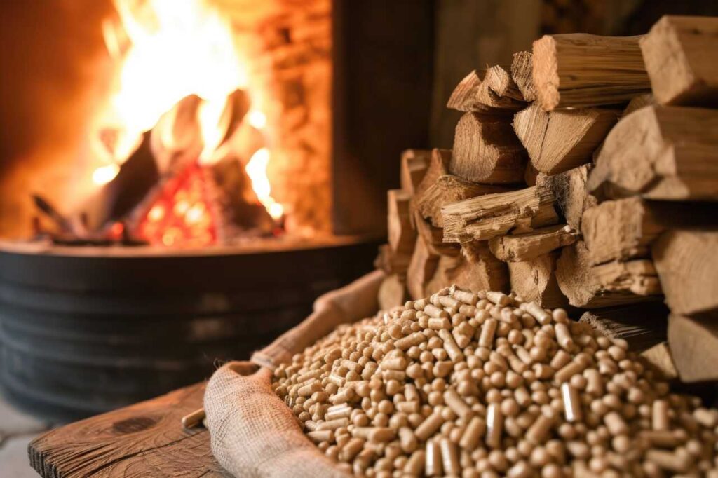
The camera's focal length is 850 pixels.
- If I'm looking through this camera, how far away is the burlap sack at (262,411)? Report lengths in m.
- 0.806 m
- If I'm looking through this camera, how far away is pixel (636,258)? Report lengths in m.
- 0.751 m
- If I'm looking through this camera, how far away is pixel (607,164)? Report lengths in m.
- 0.760 m
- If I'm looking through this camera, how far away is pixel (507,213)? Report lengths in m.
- 0.833 m
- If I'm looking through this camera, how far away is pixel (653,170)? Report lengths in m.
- 0.726 m
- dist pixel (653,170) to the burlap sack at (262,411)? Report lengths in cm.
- 41.8 cm
